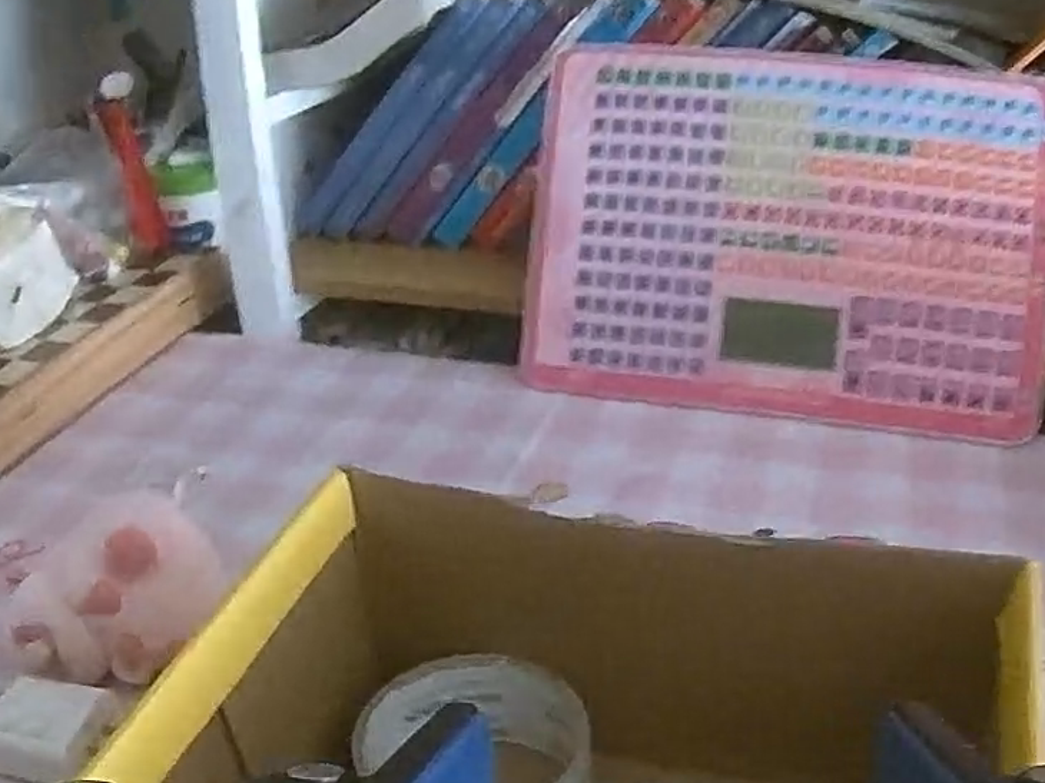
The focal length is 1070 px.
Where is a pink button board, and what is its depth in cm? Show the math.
Pixel: (789, 249)
Edge pixels: (781, 415), (816, 58)
Apparent span = sqrt((816 - 781)^2 + (415 - 58)^2) = 359 px
Physical span ≈ 21.6 cm
Depth = focal length * physical span / apparent span = 1070 * 21.6 / 359 = 64.4 cm
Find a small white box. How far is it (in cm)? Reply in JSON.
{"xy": [45, 729], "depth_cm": 36.8}
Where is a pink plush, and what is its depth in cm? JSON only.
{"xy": [109, 600], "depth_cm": 40.0}
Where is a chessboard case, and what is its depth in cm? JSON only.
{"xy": [30, 364], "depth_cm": 60.0}
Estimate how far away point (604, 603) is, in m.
0.36
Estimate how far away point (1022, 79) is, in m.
0.58
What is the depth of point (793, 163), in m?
0.61
